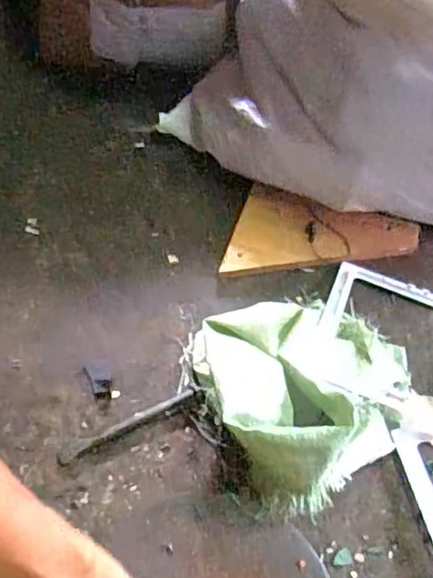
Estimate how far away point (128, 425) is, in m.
0.653
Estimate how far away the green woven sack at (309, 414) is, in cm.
64.4
